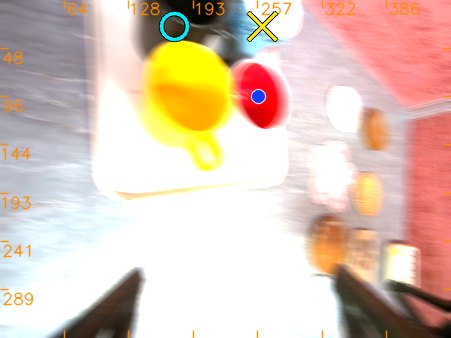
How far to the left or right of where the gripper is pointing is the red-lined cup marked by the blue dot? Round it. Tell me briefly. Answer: From here, 3 centimeters right.
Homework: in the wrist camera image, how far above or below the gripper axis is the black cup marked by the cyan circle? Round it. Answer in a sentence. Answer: Moving 12 centimeters up aligns it.
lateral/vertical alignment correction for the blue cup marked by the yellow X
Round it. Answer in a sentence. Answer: Correction is 3 centimeters right and 13 centimeters up.
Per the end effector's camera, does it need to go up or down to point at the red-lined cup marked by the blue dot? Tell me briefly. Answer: Up in the wrist-cam view.
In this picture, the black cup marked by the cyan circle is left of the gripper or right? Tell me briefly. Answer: left
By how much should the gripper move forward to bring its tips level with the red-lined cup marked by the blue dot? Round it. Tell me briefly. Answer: Roughly 25 centimeters ahead of the tips.
